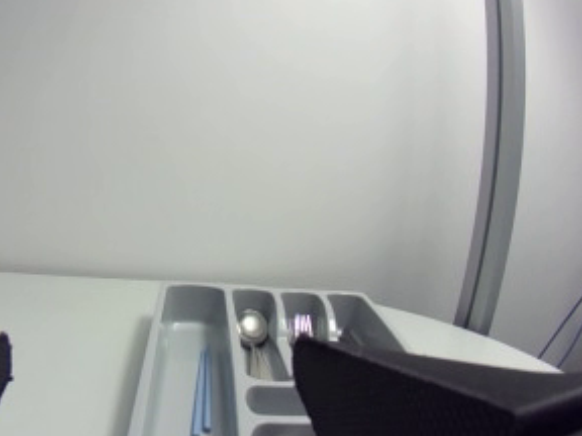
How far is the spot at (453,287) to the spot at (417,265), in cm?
12.9 cm
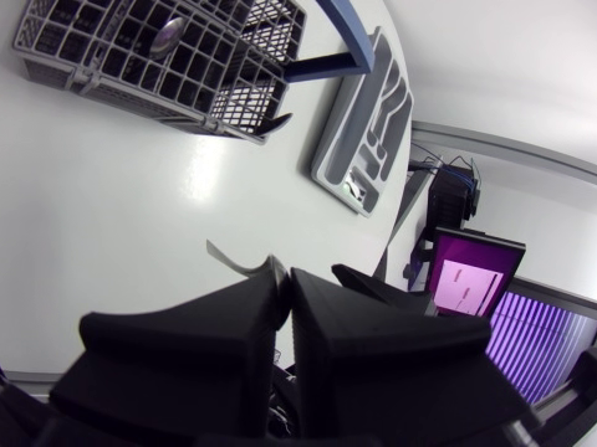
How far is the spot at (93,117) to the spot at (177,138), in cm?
10.2 cm
